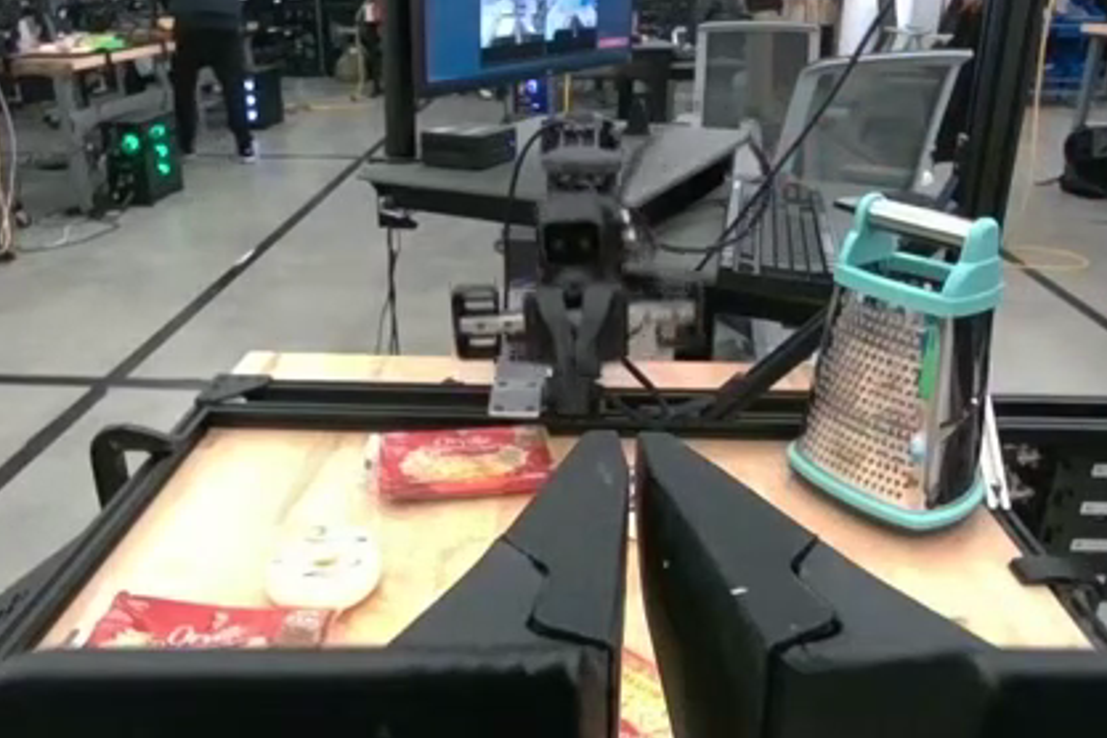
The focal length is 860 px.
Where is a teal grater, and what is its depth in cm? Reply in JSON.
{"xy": [887, 447], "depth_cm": 69.3}
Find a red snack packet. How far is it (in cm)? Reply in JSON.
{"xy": [149, 622], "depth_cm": 57.5}
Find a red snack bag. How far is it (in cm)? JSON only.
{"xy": [646, 726], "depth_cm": 50.2}
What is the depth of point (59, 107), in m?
4.161
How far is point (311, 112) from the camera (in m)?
6.296
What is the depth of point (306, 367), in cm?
94.8
